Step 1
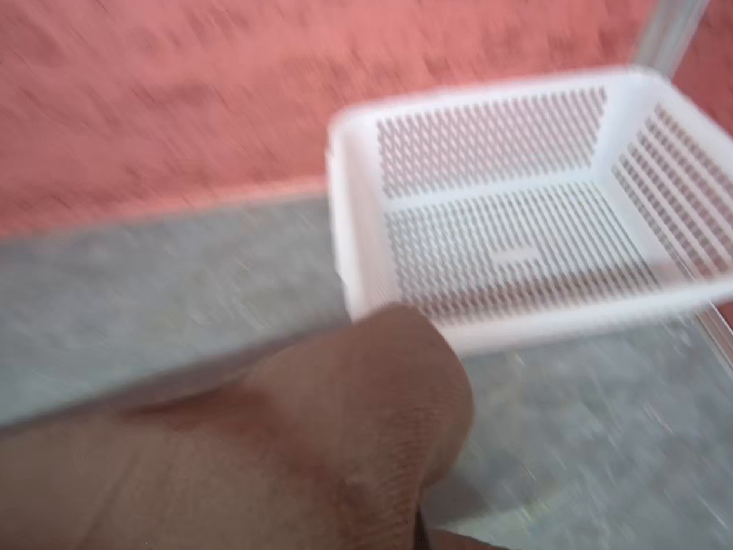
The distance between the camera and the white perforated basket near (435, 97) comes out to 41.0 cm.
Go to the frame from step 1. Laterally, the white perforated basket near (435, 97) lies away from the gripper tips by 5.9 cm right.
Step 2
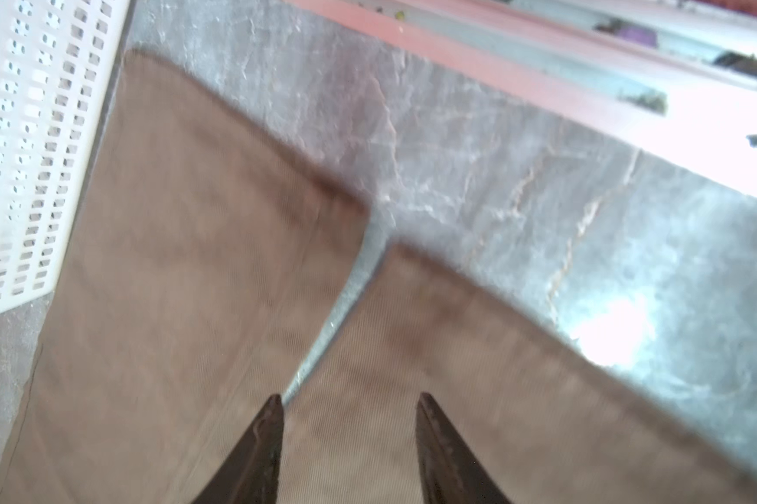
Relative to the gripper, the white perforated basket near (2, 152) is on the left.
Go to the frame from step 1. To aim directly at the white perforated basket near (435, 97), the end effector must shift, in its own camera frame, up.
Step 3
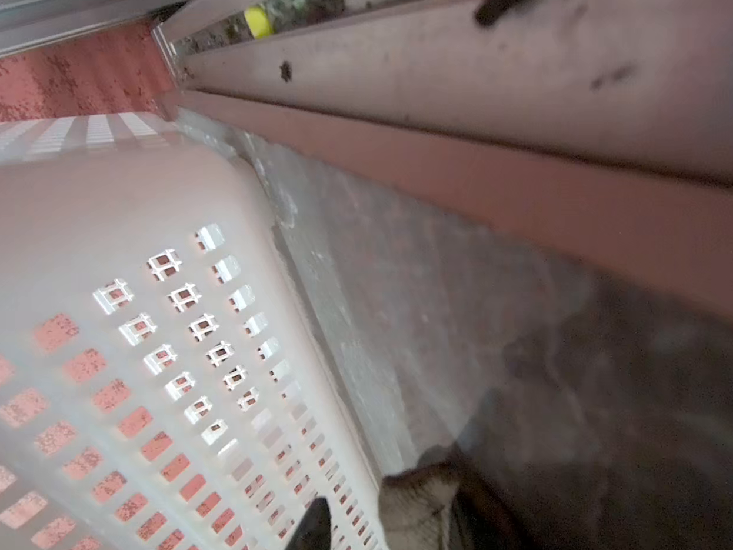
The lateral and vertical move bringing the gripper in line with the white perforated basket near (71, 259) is 7.2 cm left and 5.2 cm up.
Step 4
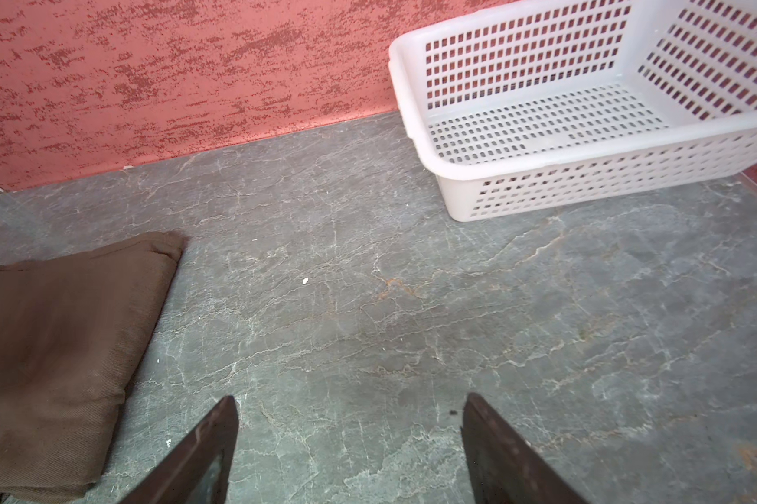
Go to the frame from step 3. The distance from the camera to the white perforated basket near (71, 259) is 9.3 cm.
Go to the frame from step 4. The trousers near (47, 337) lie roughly 44.4 cm from the fingertips.
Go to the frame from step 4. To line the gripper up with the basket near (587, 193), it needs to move 23.9 cm right.
